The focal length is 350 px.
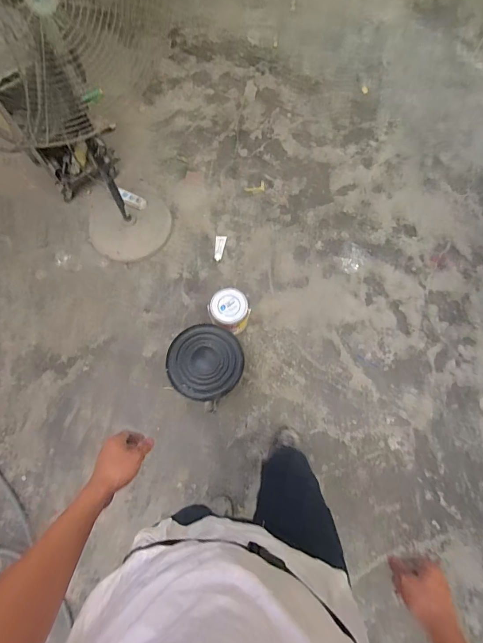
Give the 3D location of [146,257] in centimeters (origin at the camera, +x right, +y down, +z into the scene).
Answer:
(-47.0, -31.7, 168.3)

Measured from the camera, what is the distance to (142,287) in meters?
1.614

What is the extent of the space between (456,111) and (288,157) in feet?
3.244

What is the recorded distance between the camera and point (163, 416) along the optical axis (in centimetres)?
144.9

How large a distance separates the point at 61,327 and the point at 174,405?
25.35 inches

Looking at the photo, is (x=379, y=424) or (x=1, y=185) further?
(x=1, y=185)

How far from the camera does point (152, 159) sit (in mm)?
1838

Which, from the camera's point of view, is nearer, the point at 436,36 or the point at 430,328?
the point at 430,328

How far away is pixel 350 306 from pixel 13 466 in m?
1.555

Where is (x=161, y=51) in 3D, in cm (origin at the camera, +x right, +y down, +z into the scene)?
(-51.2, -172.9, 214.9)

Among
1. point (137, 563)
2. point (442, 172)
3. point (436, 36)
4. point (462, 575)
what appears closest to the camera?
point (137, 563)

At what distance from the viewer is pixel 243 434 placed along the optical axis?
1412 mm

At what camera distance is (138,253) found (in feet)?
5.484

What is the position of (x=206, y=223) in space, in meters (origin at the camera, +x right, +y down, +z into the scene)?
(-0.177, -0.499, 1.732)

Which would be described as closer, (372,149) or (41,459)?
(41,459)

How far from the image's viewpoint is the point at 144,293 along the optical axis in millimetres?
1599

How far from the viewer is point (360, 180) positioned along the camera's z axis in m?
1.784

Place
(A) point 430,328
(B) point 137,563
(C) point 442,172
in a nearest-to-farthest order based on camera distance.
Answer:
(B) point 137,563, (A) point 430,328, (C) point 442,172

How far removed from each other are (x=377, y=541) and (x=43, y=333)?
5.314 ft

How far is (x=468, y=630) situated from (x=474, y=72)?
2.634m

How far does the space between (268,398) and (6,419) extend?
1092 millimetres

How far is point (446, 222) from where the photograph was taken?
170.5cm

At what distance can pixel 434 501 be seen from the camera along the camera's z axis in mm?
1332
